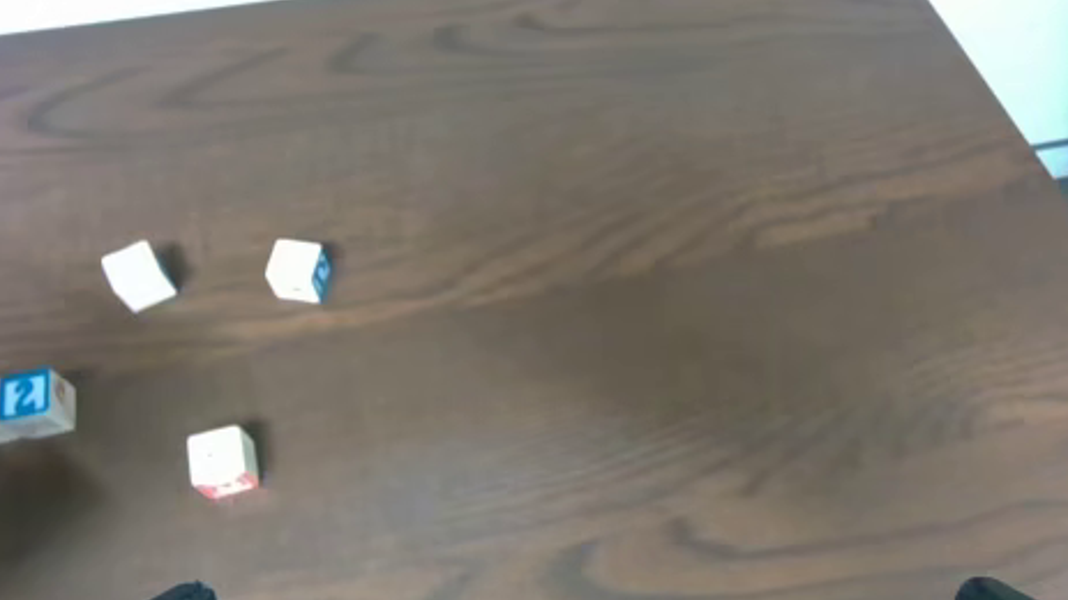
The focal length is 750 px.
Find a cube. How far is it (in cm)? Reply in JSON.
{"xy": [296, 273], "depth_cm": 50.0}
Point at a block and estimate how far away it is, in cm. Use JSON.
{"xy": [220, 448], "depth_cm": 44.1}
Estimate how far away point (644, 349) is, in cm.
52.0
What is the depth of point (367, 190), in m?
0.569
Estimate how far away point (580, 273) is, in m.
0.546
